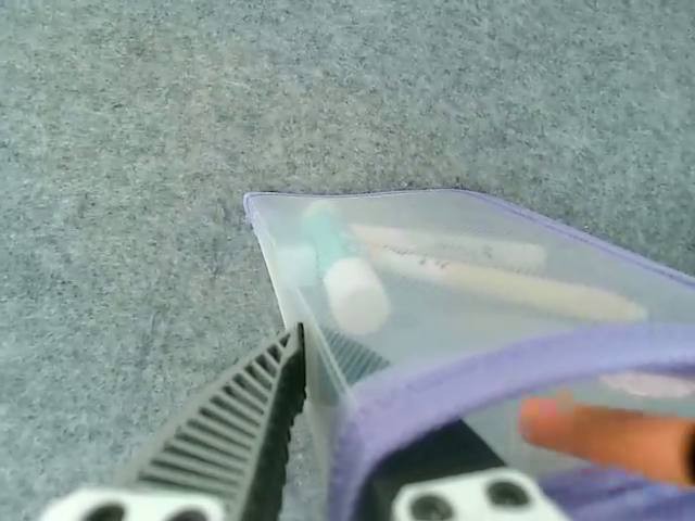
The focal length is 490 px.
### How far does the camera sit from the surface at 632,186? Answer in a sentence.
From the lens, the surface at 632,186 is about 31.3 centimeters away.

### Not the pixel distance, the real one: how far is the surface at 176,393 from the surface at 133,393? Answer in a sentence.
In the real scene, the surface at 176,393 and the surface at 133,393 are separated by 2.1 centimeters, point to point.

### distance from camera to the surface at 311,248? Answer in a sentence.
The photo places the surface at 311,248 at a depth of 25.4 centimeters.

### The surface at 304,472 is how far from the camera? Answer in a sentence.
From the viewpoint of this photo, the surface at 304,472 is 25.0 centimeters away.

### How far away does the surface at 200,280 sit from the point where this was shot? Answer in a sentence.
Measured from the camera, the surface at 200,280 is 26.1 centimeters away.

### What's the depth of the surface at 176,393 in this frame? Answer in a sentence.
The distance between the camera and the surface at 176,393 comes out to 24.9 centimeters.

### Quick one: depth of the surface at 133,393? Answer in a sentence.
The surface at 133,393 has a depth from the camera of 24.5 centimeters.

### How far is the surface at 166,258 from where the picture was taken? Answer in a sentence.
The surface at 166,258 lies at roughly 26.0 centimeters from the camera.

